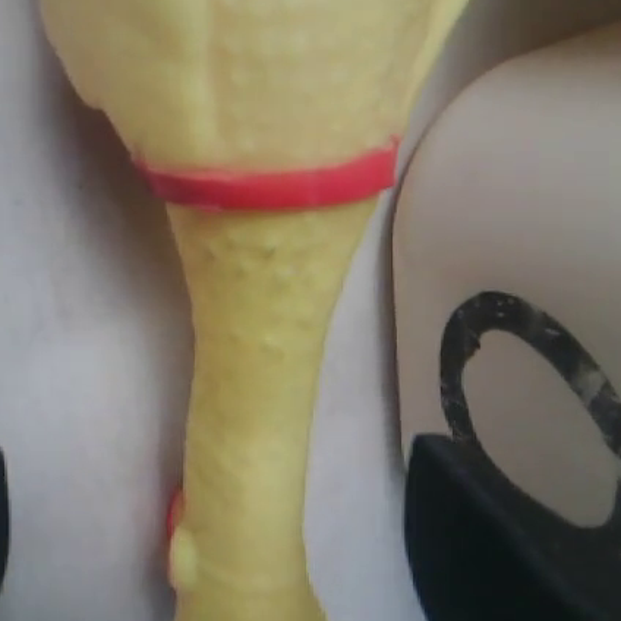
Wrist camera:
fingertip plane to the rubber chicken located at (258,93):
0.7 cm
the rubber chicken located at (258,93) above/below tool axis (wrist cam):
6.3 cm up
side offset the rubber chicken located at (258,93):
0.8 cm to the right
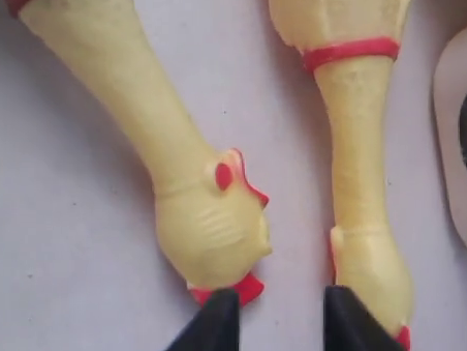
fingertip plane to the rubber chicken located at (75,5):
9.1 cm
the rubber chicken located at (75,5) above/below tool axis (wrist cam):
6.9 cm up
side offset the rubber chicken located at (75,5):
7.1 cm to the left
